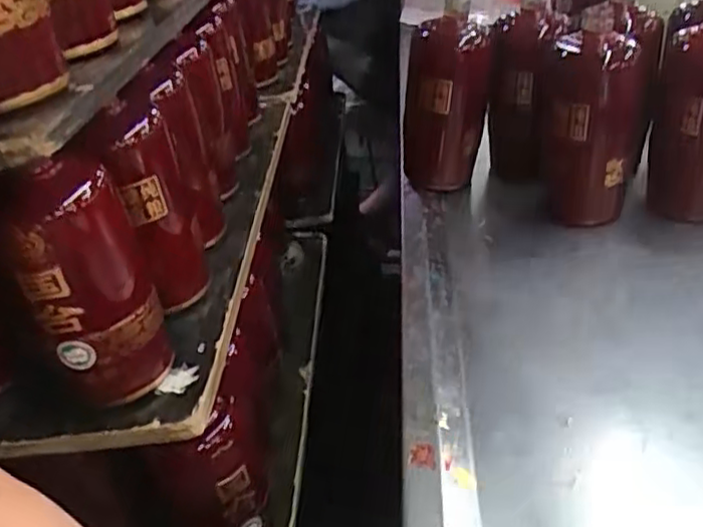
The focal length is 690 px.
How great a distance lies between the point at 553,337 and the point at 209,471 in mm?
279

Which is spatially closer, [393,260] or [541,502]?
[541,502]

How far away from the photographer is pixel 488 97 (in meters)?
0.691

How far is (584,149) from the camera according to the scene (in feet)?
2.322

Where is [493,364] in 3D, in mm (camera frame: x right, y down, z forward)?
(106, 75, 514)

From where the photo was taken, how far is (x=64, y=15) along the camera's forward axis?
452 mm

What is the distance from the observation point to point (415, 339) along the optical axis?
0.545 meters

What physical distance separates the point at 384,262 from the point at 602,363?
130.6 cm

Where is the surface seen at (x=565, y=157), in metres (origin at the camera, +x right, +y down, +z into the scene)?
(0.225, -0.112, 0.720)

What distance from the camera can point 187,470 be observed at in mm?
521

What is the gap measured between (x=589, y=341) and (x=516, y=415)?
9.6 cm

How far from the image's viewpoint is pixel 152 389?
494mm

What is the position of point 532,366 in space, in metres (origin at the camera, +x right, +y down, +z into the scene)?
(0.133, 0.076, 0.506)

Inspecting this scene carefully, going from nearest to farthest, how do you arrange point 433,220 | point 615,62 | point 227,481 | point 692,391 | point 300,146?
1. point 692,391
2. point 227,481
3. point 615,62
4. point 433,220
5. point 300,146

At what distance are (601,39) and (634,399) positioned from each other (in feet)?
1.040

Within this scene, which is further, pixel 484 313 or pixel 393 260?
pixel 393 260

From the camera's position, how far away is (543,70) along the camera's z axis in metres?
0.633

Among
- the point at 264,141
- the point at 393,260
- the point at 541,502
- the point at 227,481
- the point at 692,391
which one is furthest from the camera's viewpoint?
the point at 393,260

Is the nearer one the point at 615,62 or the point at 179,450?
the point at 179,450

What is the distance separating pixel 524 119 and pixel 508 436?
0.365m

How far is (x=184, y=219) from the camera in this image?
55.6cm

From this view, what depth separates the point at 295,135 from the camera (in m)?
1.309

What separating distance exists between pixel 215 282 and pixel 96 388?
146 mm
